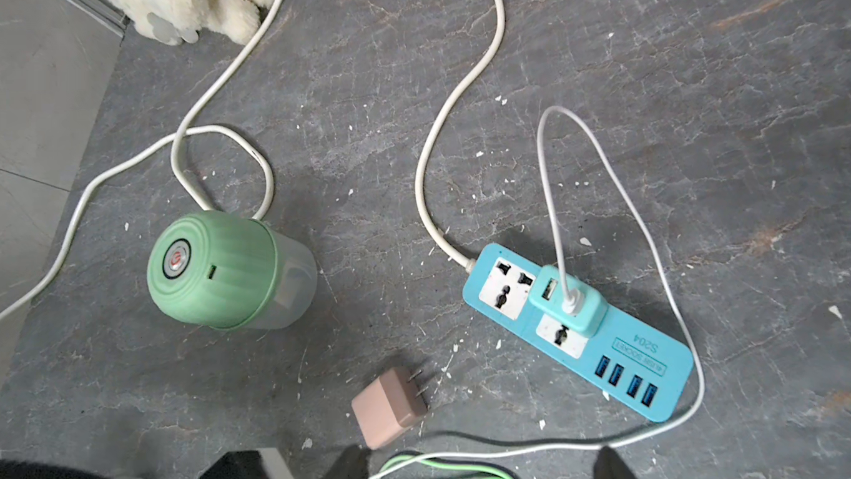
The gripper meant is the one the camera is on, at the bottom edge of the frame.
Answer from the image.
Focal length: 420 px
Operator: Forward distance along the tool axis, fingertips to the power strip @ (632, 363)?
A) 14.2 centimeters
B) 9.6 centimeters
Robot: A) 14.2 centimeters
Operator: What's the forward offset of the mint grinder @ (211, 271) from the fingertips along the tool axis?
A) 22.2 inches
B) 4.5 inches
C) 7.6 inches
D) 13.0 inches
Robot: C) 7.6 inches
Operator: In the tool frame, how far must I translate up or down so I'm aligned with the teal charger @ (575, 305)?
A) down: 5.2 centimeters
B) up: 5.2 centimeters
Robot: A) down: 5.2 centimeters
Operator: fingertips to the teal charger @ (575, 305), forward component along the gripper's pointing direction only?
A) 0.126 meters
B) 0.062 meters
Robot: A) 0.126 meters
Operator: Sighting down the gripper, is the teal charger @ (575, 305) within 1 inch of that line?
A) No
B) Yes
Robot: A) No
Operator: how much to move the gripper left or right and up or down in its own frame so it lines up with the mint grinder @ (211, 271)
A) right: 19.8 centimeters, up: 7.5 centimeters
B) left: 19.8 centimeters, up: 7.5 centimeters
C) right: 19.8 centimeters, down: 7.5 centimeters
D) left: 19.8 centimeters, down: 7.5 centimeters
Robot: D) left: 19.8 centimeters, down: 7.5 centimeters
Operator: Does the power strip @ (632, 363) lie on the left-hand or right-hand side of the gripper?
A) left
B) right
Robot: B) right
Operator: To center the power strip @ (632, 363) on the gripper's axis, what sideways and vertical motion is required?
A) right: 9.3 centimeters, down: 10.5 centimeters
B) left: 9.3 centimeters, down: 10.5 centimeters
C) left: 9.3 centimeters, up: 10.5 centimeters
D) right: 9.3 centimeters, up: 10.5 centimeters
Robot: A) right: 9.3 centimeters, down: 10.5 centimeters
